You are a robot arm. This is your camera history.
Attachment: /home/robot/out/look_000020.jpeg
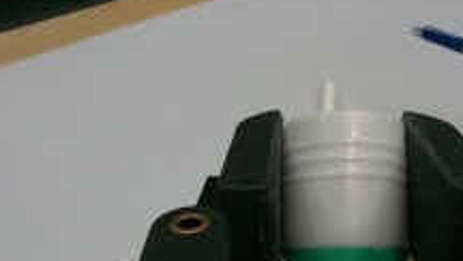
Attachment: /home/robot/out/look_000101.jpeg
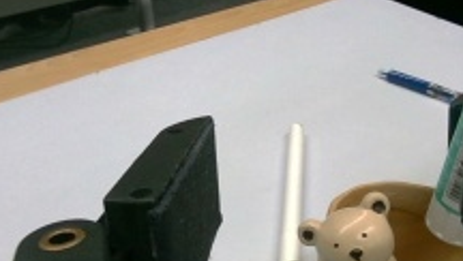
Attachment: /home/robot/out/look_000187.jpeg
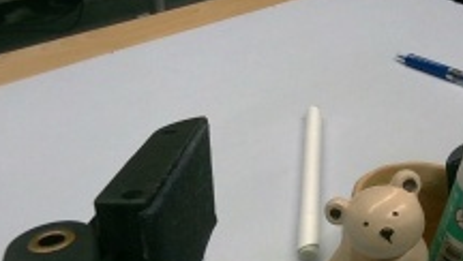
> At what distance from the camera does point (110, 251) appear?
The scene depth at point (110, 251) is 7.9 cm.
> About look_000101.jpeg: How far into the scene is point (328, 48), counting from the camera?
Measured from the camera, point (328, 48) is 51.5 cm away.
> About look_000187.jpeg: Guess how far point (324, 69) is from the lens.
Point (324, 69) appears at a camera distance of 43.7 cm.
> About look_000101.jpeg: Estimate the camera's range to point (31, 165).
In camera coordinates, point (31, 165) has a depth of 36.4 cm.
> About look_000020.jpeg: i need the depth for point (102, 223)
In camera coordinates, point (102, 223) has a depth of 28.8 cm.
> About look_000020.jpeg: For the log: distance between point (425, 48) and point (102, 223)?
Measured point to point, point (425, 48) and point (102, 223) are 31.7 cm apart.
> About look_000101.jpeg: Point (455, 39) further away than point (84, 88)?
yes
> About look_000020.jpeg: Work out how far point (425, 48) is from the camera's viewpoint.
The depth of point (425, 48) is 41.9 cm.
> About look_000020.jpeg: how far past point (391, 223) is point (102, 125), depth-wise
The distance from the camera to point (102, 125) minus the distance to point (391, 223) comes out to 27.8 cm.
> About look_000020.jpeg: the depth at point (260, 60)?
Point (260, 60) is at a depth of 41.7 cm.
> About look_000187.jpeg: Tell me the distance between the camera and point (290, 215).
The estimated depth of point (290, 215) from the camera is 28.8 cm.
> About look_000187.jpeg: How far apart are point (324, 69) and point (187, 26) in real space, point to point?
Measured in 3D, the distance from point (324, 69) to point (187, 26) is 19.0 cm.
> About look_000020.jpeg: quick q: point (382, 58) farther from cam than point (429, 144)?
yes
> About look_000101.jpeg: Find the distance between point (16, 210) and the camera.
The distance from the camera to point (16, 210) comes out to 32.5 cm.
